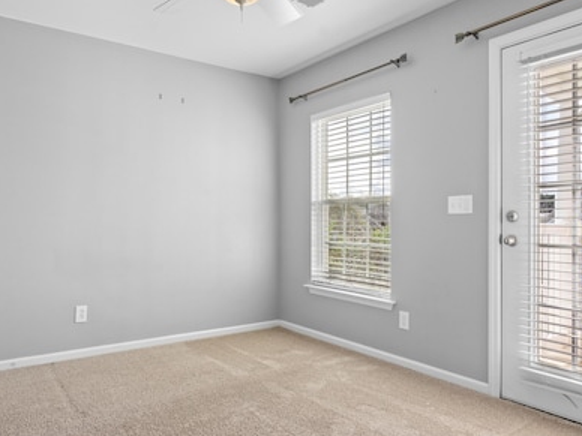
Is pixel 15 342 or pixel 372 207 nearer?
pixel 15 342

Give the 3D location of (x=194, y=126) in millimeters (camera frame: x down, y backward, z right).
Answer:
(-828, -4154, -887)

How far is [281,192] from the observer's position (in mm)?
4718

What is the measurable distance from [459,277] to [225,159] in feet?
7.70

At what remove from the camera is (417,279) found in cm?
336

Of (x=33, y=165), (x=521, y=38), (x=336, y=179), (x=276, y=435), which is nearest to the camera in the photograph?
(x=276, y=435)

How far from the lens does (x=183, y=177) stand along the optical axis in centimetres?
409

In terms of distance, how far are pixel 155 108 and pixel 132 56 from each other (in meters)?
0.45

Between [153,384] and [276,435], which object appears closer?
[276,435]

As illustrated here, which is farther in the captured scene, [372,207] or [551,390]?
[372,207]

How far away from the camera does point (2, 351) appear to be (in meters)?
3.14

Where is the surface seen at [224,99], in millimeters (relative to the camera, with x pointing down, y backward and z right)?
(-1119, -4361, -642)

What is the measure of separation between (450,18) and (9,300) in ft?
11.9

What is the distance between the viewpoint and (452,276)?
3146mm

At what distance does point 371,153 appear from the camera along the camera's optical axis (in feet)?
12.5

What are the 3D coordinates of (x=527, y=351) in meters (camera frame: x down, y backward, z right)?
(0.78, -2.74, 1.36)

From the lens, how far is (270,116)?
4.71 metres

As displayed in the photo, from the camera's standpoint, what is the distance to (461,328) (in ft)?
10.1

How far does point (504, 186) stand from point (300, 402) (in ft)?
5.82

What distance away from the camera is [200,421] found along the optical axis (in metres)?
2.41

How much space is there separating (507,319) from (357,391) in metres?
1.00

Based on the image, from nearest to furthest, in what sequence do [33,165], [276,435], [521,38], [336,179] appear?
[276,435], [521,38], [33,165], [336,179]

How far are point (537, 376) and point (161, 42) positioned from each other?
353 cm
